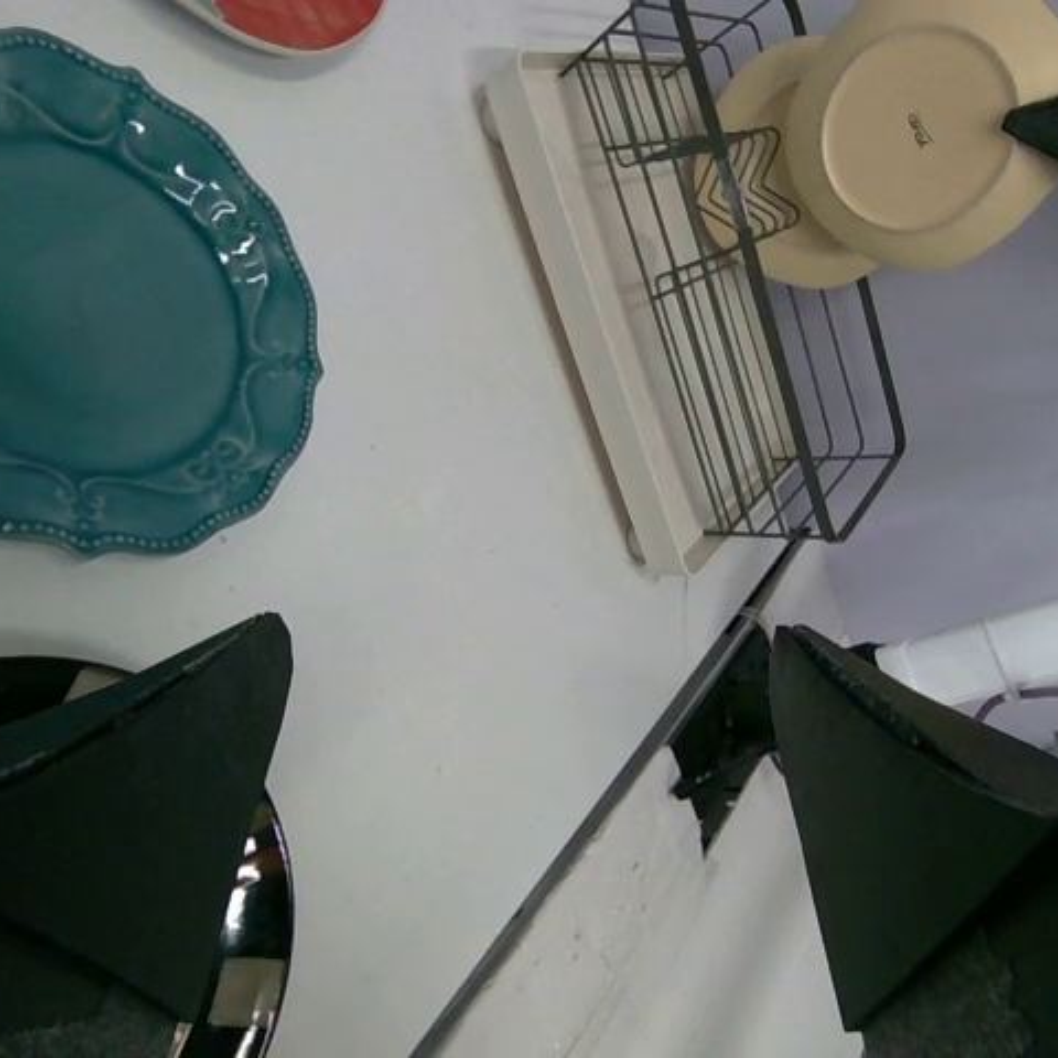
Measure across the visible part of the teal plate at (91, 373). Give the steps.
Actual span ≈ 20.0 cm
Edge pixels: (90, 56), (90, 552)
Span in pixels = 552 − 56 = 496 px
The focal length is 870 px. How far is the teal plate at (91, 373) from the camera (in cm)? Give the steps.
Depth = focal length × actual span / span in pixels = 870 × 20.0 / 496 = 35.1 cm
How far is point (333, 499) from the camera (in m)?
0.45
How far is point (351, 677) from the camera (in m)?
0.44
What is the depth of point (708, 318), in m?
0.74
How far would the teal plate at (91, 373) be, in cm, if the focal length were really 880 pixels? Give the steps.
Depth = focal length × actual span / span in pixels = 880 × 20.0 / 496 = 35.5 cm
